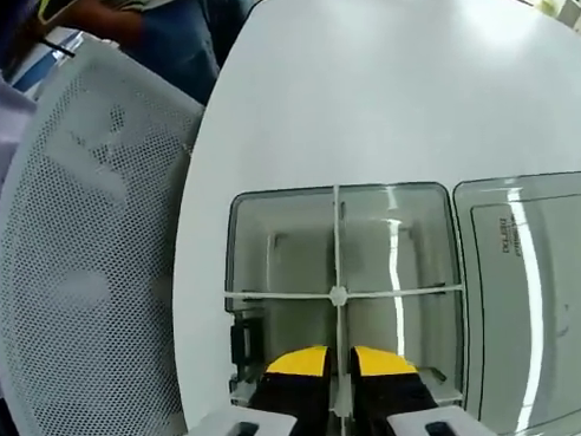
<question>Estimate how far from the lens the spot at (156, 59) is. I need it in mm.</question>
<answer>The spot at (156, 59) sits about 400 millimeters away.</answer>
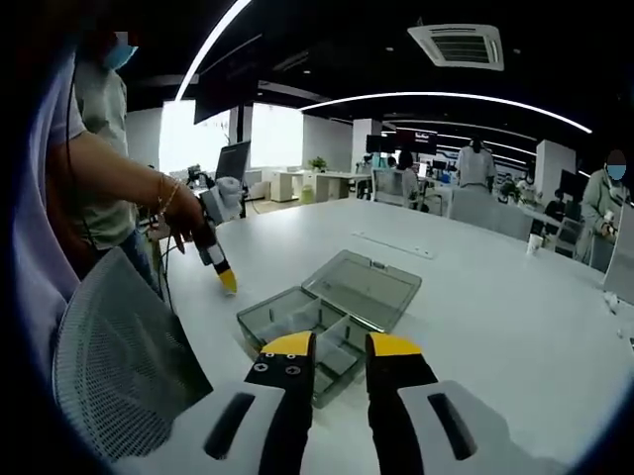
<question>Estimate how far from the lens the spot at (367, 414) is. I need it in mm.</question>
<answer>The spot at (367, 414) sits about 167 millimeters away.</answer>
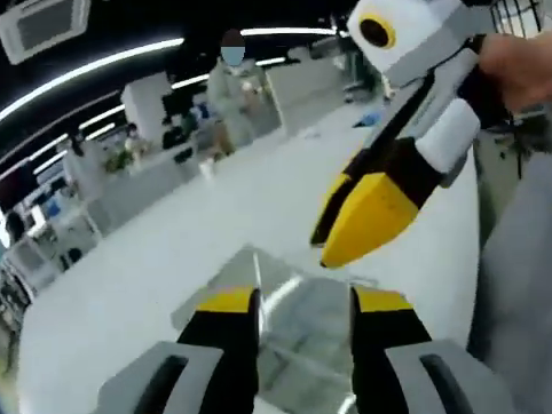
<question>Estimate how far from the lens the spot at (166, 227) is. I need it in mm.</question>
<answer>The spot at (166, 227) sits about 766 millimeters away.</answer>
